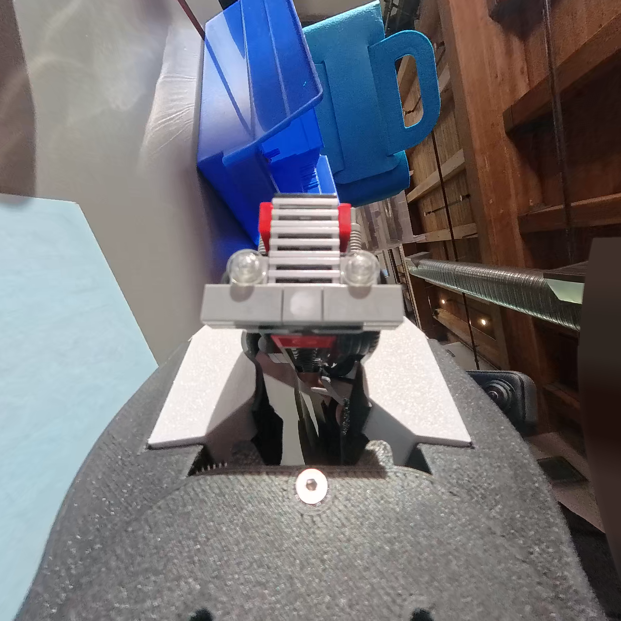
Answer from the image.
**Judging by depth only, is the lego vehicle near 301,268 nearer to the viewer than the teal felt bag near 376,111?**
yes

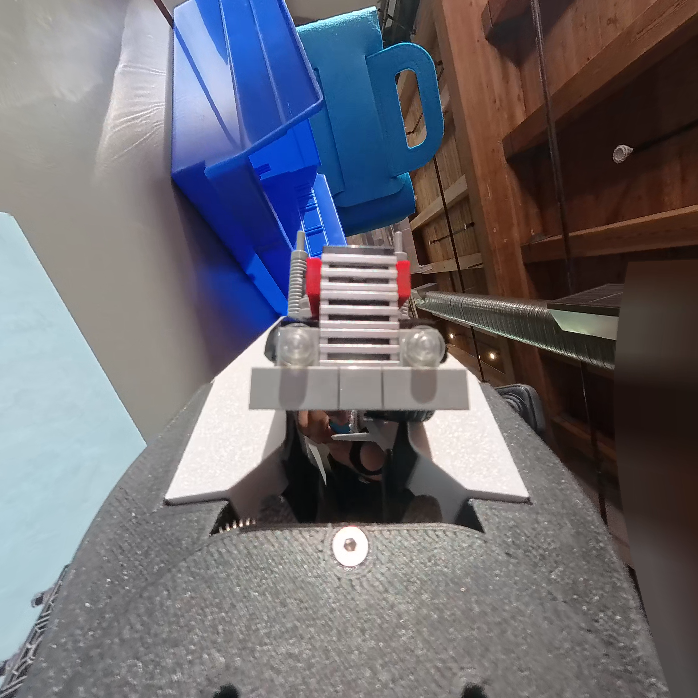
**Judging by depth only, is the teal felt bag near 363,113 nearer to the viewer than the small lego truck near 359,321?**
no

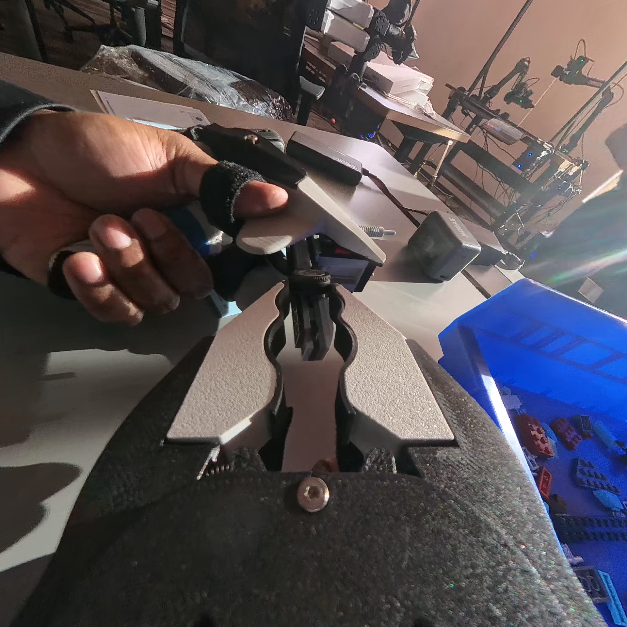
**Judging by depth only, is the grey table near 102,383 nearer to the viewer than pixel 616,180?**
yes

